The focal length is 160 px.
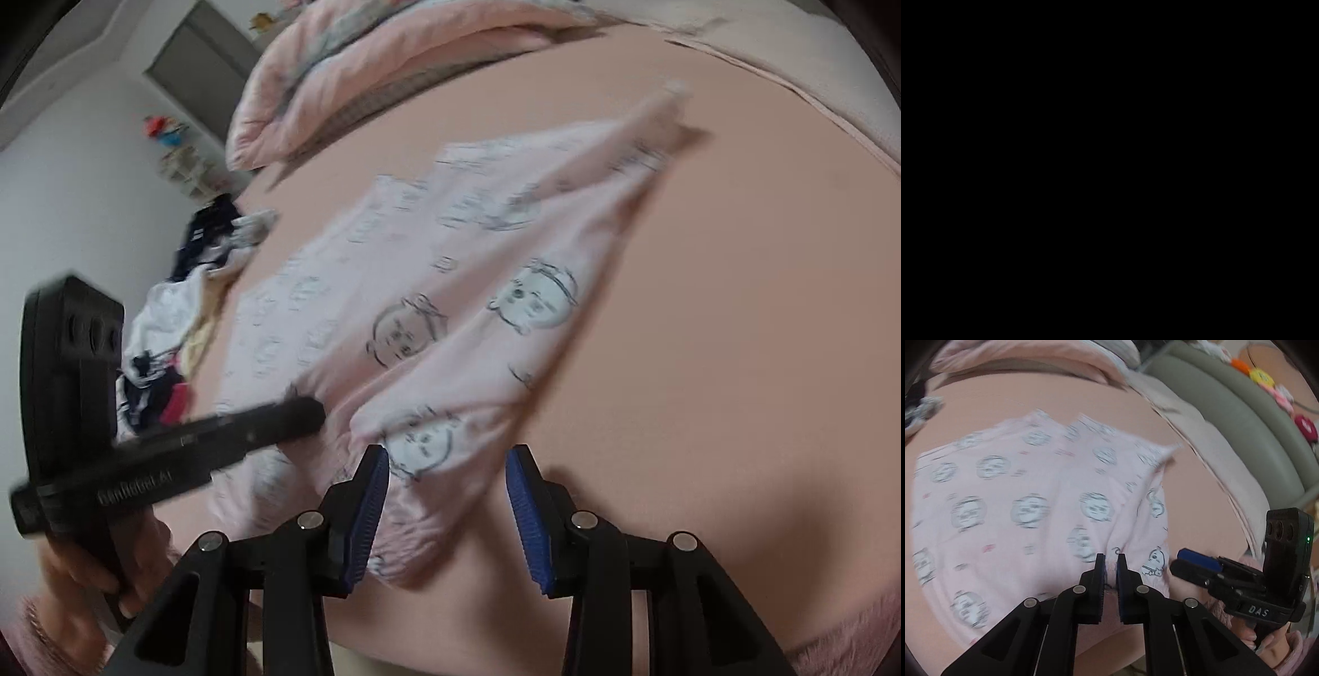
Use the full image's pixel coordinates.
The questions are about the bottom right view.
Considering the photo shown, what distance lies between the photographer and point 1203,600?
8.16 inches

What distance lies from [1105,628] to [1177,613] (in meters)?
0.111

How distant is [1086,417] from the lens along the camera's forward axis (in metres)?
0.297

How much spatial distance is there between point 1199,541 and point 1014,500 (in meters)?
0.304

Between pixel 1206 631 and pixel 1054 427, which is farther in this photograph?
pixel 1054 427

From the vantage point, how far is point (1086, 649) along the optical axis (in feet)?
0.398

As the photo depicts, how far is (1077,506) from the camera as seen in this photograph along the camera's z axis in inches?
7.64

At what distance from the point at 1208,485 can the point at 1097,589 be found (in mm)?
445

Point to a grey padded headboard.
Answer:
(1242, 417)

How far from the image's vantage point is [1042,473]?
194 mm

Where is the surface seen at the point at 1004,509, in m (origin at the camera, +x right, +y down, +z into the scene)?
(-0.120, -0.008, 0.153)

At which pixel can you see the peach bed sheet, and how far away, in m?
(1060,396), 0.310 m

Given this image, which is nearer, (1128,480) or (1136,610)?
(1136,610)

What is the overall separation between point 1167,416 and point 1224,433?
1.586ft

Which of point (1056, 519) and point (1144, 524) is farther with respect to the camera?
point (1144, 524)

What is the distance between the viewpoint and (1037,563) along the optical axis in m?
0.145

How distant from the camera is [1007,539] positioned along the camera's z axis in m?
0.142

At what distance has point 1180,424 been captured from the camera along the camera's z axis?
0.519m

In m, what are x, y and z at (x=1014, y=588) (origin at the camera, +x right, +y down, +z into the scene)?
(-0.093, 0.070, 0.123)
